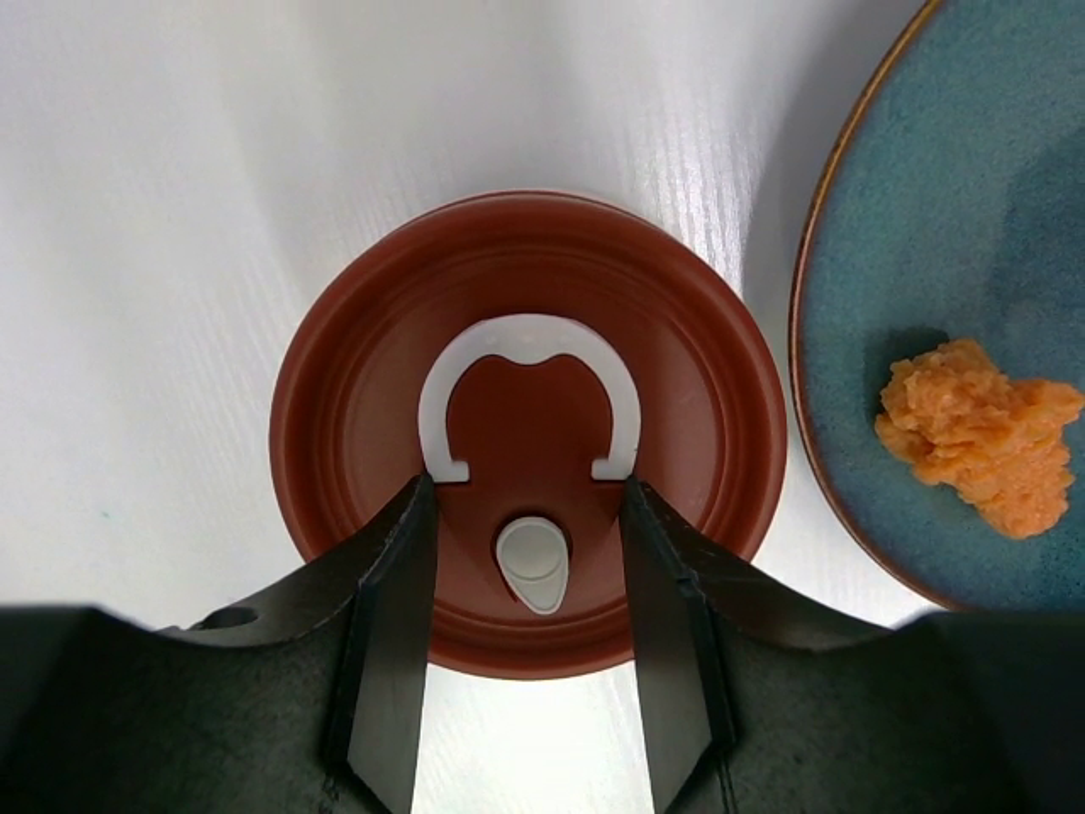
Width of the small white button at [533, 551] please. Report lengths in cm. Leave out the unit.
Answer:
1.6
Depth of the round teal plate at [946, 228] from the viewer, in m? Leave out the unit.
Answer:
0.176
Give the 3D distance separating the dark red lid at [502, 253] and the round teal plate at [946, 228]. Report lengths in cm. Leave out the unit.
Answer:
12.5
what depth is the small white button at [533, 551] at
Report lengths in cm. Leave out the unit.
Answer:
15.0
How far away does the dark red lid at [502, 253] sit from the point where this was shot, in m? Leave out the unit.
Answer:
0.135
